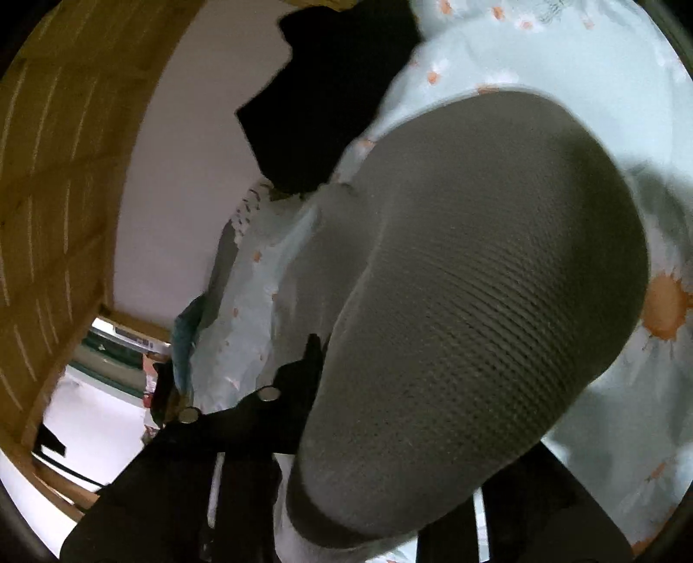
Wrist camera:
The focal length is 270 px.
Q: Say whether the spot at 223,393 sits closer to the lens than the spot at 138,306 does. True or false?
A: true
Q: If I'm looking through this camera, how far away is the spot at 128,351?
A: 1573 mm
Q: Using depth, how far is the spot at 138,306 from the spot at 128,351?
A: 840 mm
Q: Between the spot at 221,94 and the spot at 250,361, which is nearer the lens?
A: the spot at 250,361
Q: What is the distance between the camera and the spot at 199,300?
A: 1116 mm
